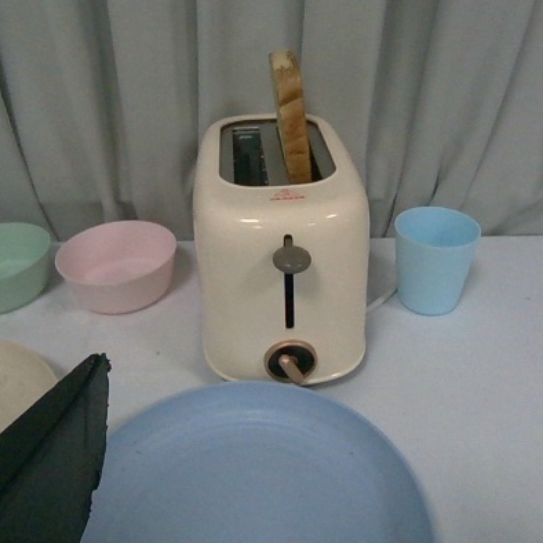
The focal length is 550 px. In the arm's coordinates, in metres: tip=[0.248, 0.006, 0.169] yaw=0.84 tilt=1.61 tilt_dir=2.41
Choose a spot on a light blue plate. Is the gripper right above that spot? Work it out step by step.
Light blue plate: at (251, 483)
Where the gripper would land: below the picture
Error right in the picture ≈ -0.026 m
Error up in the picture ≈ 0.170 m
Picture right, in the arm's axes = (cos(yaw), sin(yaw)) = (cos(0.84), sin(0.84)) = (0.667, 0.745)
Picture up, in the arm's axes = (-sin(yaw), cos(yaw)) = (-0.745, 0.667)
Move = error right · picture right + error up · picture up = -0.026 · (0.667, 0.745) + 0.170 · (-0.745, 0.667) = (-0.144, 0.094) m
Goal = tip + move = (0.248, 0.006) + (-0.144, 0.094) = (0.104, 0.100) m
Distance to move = √((-0.144)² + 0.094²) = 0.172 m
Lined up (within 0.02 m)? 0.172 ≥ 0.02, so no
